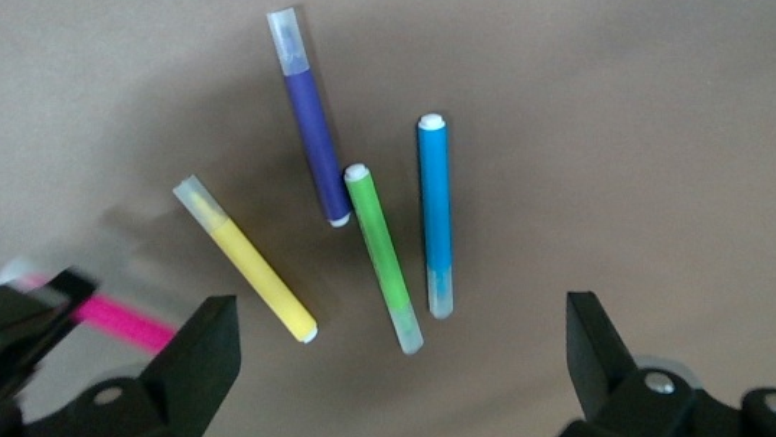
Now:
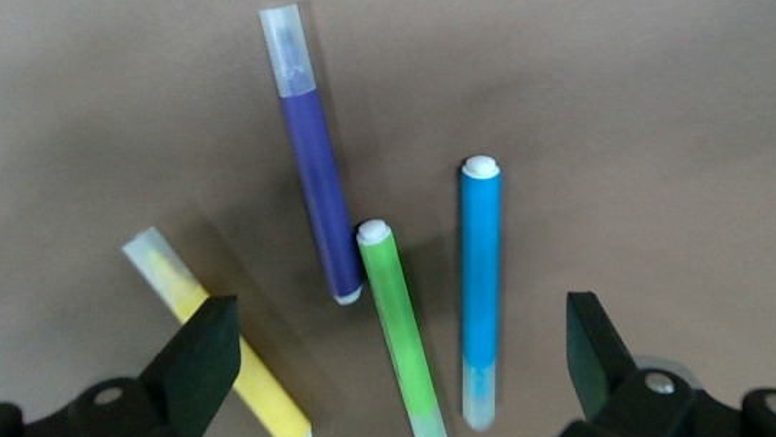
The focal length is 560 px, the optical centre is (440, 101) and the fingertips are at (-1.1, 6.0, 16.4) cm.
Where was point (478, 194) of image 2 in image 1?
[430, 142]
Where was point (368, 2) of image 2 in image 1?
[344, 4]
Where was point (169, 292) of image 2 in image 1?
[206, 223]
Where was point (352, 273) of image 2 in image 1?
[342, 203]
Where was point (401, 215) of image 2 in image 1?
[376, 159]
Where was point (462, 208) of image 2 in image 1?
[419, 152]
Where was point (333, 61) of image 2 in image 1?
[321, 47]
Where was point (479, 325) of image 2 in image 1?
[437, 239]
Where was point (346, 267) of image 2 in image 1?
[337, 199]
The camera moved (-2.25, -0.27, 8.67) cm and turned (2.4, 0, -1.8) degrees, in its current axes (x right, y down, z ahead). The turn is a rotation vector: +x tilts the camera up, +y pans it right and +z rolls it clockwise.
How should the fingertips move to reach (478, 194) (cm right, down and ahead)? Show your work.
Same point in image 1: (430, 142)
Lens distortion: small
Without the rotation = (430, 142) rotated by (-2.4, 0, 1.8) degrees = (428, 165)
Shift in x = 428 - 478 = -50 px
Pixels from centre = 428 - 440 = -12 px
Depth = (focal length × move right - pixels from centre × move ahead) / shift = (560 × (-2.25) - (-12) × 8.67) / (-50) = (-1260 - (-104.04)) / (-50) = -1155.96 / (-50) = 23.1 cm
Right of the camera = (x - centre x) × depth / focal length = (478 - 440) × 23.1 / 560 = 1.6 cm
Down from the camera = (y - centre y) × depth / focal length = (194 - 101) × 23.1 / 560 = 3.8 cm
From the fingertips = (right, down, depth) - fingertips = (1.6, 3.8, 23.1) - (-1.1, 6.0, 16.4) = (2.7, -2.2, 6.7) cm
Between the fingers? no
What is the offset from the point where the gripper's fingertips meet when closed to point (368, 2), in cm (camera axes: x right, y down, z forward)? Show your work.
Same point in image 1: (344, 4)
Lens distortion: small
Without the rotation = (344, 4) rotated by (-2.4, 0, 1.8) degrees = (347, 25)
Shift in y = 25 - 2 = 23 px
Pixels from centre = 25 - 101 = -76 px
Depth = (focal length × move down - pixels from centre × move ahead) / shift = (560 × (-0.27) - (-76) × 8.67) / 23 = (-151.2 - (-658.92)) / 23 = 507.72 / 23 = 22.1 cm
Right of the camera = (x - centre x) × depth / focal length = (368 - 440) × 22.1 / 560 = -2.8 cm
Down from the camera = (y - centre y) × depth / focal length = (2 - 101) × 22.1 / 560 = -3.9 cm
From the fingertips = (right, down, depth) - fingertips = (-2.8, -3.9, 22.1) - (-1.1, 6.0, 16.4) = (-1.7, -9.9, 5.7) cm
Between the fingers? no
